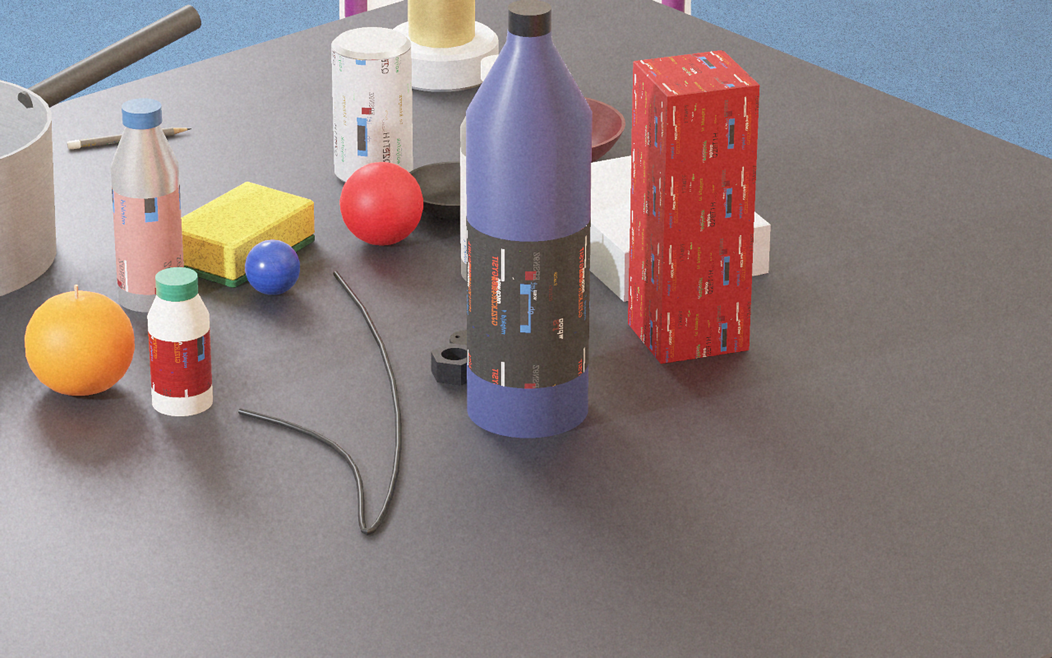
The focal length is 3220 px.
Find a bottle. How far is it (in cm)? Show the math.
Pixel: (528, 237)
Opposite edges: (466, 219), (590, 219)
Size in the image = 590 − 466 = 124 px
True size ≈ 8.7 cm
Depth = focal length × true size / size in the image = 3220 × 8.7 / 124 = 225.9 cm
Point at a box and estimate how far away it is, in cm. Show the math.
Pixel: (692, 205)
Opposite edges: (690, 358), (696, 53)
Size in the image = √((696 − 690)² + (358 − 53)²) = 305 px
True size ≈ 22.8 cm
Depth = focal length × true size / size in the image = 3220 × 22.8 / 305 = 240.7 cm
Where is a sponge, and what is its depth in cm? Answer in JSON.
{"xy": [242, 229], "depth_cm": 253.4}
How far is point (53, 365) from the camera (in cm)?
232.2
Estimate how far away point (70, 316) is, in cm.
232.2
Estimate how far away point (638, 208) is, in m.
2.407
